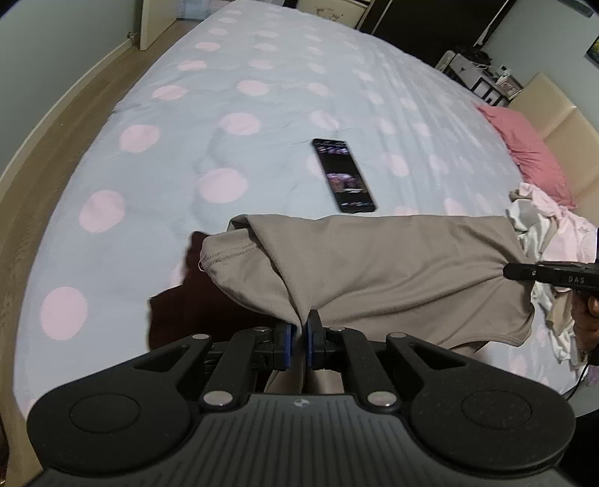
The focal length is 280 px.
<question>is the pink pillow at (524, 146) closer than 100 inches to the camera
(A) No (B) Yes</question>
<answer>(B) Yes</answer>
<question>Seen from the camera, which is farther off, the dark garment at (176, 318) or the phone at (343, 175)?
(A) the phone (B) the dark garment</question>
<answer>(A) the phone</answer>
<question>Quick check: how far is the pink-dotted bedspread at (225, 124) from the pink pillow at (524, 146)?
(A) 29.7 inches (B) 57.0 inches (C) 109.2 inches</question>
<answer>(B) 57.0 inches</answer>
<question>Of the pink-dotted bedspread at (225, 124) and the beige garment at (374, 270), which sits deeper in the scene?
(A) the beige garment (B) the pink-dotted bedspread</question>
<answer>(B) the pink-dotted bedspread</answer>
